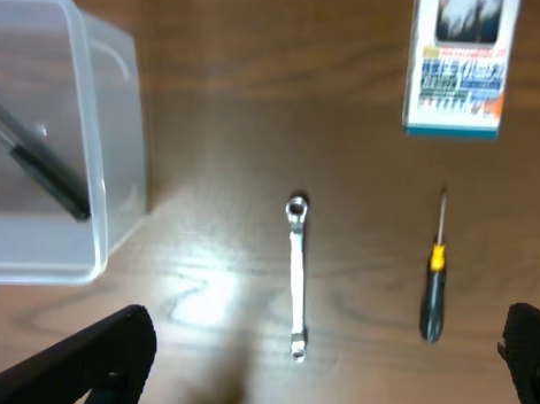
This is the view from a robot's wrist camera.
- Which way should the gripper drift, left or right, to bump into the container at <45, 55>?
- Left.
- When adding a border on one side to centre the container at <45, 55>, which side gets the border, left or right?
- Left.
- When adding a border on one side to centre the black handle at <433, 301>, which side gets the border, left or right?
- Right.
